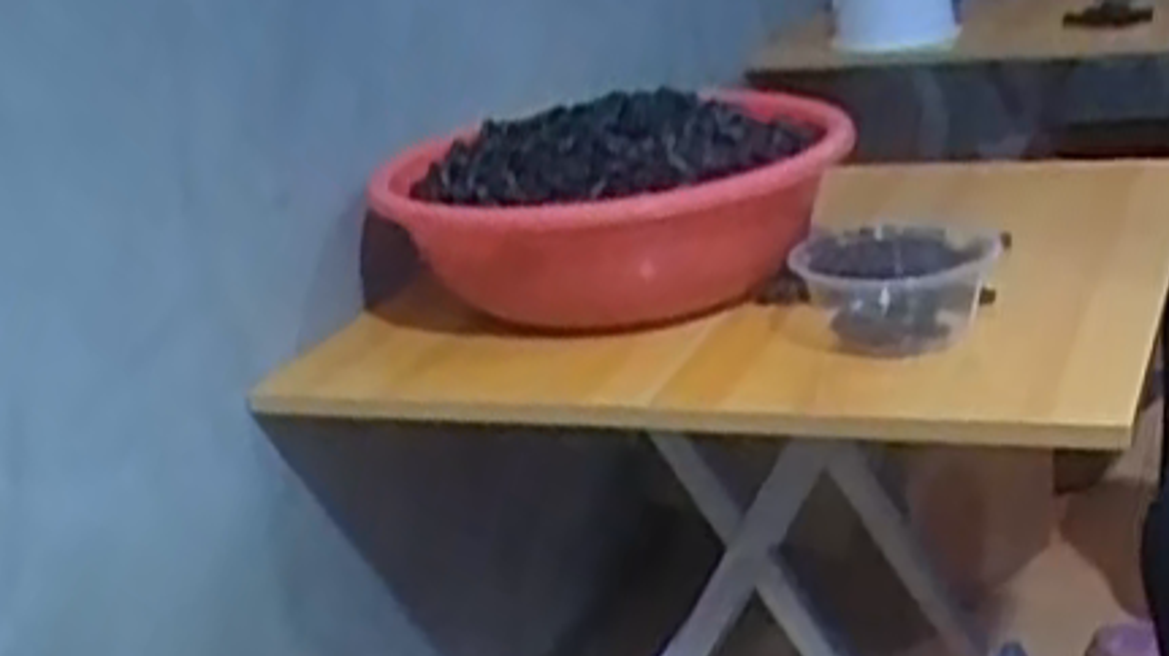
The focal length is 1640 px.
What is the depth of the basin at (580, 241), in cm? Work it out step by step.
Edge pixels: (369, 207), (855, 125)
Real span ≈ 39.2 cm
Span in pixels = sqrt((855 - 369)^2 + (207 - 125)^2) = 493 px
Distance from the camera = focal length * real span / span in pixels = 1640 * 39.2 / 493 = 130.4 cm
